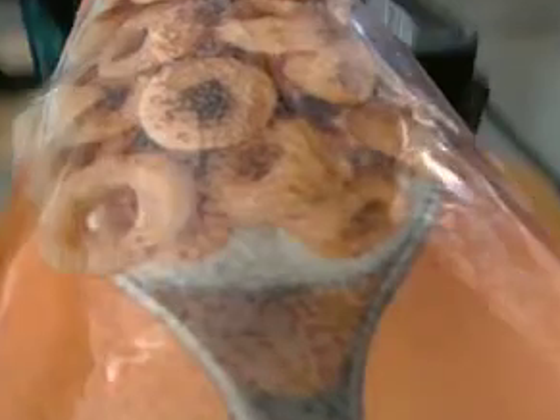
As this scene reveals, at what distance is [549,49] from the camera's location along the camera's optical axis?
307.5 centimetres

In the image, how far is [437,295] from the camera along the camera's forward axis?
6.4cm

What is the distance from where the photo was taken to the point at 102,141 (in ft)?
0.243

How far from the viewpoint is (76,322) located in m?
0.060

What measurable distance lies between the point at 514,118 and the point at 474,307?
8.609ft

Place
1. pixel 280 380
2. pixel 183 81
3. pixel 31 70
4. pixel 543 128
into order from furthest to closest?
pixel 543 128, pixel 31 70, pixel 183 81, pixel 280 380

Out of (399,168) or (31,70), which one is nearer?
(399,168)

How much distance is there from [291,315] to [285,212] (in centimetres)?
1.2

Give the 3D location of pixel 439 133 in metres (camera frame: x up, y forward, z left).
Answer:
(0.009, 0.081, -0.019)

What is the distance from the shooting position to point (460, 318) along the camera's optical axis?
0.063 metres

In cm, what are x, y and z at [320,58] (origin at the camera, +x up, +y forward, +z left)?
(2.0, 8.5, -0.5)

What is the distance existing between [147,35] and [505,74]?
2.954m

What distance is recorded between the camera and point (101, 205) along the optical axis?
0.222ft

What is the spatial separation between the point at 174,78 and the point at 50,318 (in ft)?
0.115

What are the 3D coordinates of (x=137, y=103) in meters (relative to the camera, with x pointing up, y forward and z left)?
(0.013, 0.077, 0.018)

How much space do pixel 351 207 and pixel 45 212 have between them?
3.5 cm

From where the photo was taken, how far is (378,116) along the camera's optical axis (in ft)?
0.260

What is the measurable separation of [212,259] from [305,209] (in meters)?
0.012

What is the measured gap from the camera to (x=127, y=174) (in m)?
0.070

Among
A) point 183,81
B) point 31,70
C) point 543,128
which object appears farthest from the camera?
point 543,128

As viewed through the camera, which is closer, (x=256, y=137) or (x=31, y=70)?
(x=256, y=137)

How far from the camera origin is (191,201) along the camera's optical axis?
6.7cm

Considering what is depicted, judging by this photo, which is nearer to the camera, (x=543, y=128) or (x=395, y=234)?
(x=395, y=234)
